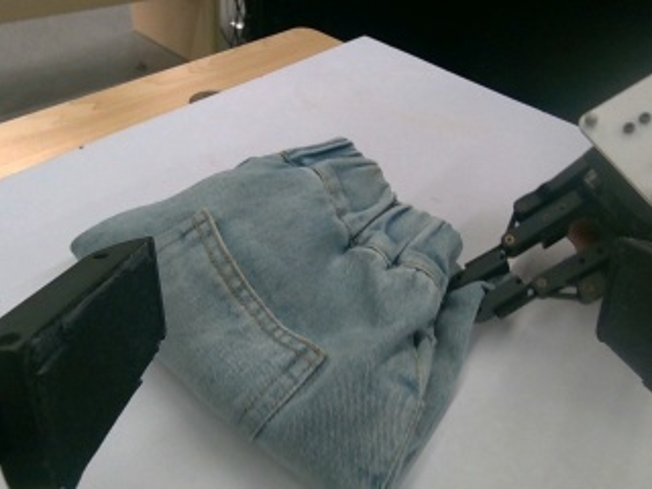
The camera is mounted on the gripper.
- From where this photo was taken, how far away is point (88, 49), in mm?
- 1885 mm
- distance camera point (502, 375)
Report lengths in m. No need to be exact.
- 0.25 m
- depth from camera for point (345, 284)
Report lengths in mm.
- 219 mm
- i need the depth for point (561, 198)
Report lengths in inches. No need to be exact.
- 10 in
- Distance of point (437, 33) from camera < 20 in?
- No
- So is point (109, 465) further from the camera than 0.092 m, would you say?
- Yes
